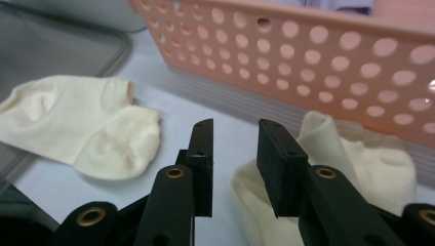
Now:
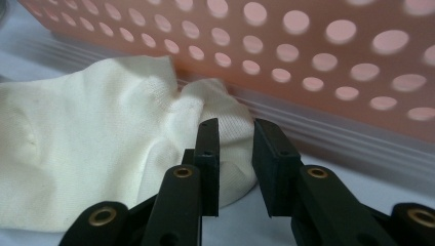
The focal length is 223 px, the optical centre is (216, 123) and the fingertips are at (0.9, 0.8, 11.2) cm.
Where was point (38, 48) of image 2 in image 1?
[162, 79]
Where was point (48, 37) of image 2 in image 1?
[167, 70]
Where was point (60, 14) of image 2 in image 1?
[188, 56]
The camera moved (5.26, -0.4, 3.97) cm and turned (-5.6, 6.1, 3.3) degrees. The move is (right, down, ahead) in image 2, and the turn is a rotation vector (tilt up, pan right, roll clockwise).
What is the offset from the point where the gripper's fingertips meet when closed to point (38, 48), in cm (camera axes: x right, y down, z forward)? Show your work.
Match in image 1: (162, 79)
Lens distortion: small
Without the rotation = (162, 79) rotated by (5.6, -6.1, -3.3) degrees = (131, 58)
Parallax in x = 131 - 38 = 93 px
Pixels from centre = 131 - 216 = -85 px
Depth = (focal length × move right - pixels from centre × move ahead) / parallax = (223 × 5.26 - (-85) × 3.97) / 93 = (1172.98 - (-337.45)) / 93 = 1510.43 / 93 = 16.2 cm
Right of the camera ≈ -13.1 cm
Down from the camera ≈ -5.5 cm
From the fingertips = (right, down, depth) - fingertips = (-13.1, -5.5, 16.2) - (0.9, 0.8, 11.2) = (-14.0, -6.3, 5.0) cm
Between the fingers? no
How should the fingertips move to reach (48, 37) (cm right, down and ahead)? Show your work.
Match in image 1: (167, 70)
Lens distortion: small
Without the rotation = (167, 70) rotated by (5.6, -6.1, -3.3) degrees = (136, 48)
Parallax in x = 136 - 48 = 88 px
Pixels from centre = 136 - 216 = -80 px
Depth = (focal length × move right - pixels from centre × move ahead) / parallax = (223 × 5.26 - (-80) × 3.97) / 88 = (1172.98 - (-317.6)) / 88 = 1490.58 / 88 = 16.9 cm
Right of the camera = (x - centre x) × depth / focal length = (48 - 216) × 16.9 / 223 = -12.7 cm
Down from the camera = (y - centre y) × depth / focal length = (37 - 123) × 16.9 / 223 = -6.5 cm
From the fingertips = (right, down, depth) - fingertips = (-12.7, -6.5, 16.9) - (0.9, 0.8, 11.2) = (-13.6, -7.3, 5.7) cm
Between the fingers? no
